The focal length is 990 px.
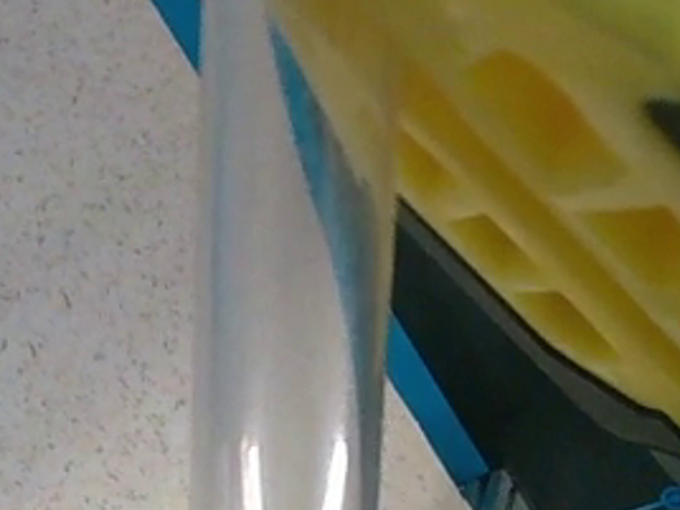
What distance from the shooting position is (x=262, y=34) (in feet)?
0.231

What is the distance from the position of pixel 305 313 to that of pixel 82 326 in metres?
0.308

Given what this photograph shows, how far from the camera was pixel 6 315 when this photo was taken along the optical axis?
33.3 cm

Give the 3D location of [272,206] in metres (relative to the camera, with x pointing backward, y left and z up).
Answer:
(-0.071, 0.005, 0.003)

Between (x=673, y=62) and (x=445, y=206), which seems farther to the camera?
(x=445, y=206)

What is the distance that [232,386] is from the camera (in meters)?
0.071

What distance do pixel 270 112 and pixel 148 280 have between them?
0.353 metres

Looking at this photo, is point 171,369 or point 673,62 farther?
point 171,369

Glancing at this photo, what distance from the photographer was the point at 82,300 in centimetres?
37.1

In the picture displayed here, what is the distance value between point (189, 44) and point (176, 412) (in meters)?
0.244

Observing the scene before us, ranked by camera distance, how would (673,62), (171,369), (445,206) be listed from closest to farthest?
(673,62) < (445,206) < (171,369)

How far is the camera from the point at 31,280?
35.3cm

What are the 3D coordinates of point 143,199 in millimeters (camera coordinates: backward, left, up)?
(-439, 88, 24)

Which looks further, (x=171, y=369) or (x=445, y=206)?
(x=171, y=369)

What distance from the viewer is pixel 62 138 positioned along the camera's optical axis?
408 millimetres

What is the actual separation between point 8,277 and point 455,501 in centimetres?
32.0

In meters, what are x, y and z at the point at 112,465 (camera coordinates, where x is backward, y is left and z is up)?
(-0.342, 0.081, -0.075)

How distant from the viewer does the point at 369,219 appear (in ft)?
0.241

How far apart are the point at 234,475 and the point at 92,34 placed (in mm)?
426

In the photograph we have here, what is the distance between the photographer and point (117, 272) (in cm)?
39.7

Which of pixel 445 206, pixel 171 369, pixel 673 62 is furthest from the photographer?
pixel 171 369

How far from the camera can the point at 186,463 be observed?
0.378 meters

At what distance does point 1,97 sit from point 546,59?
36.4 cm
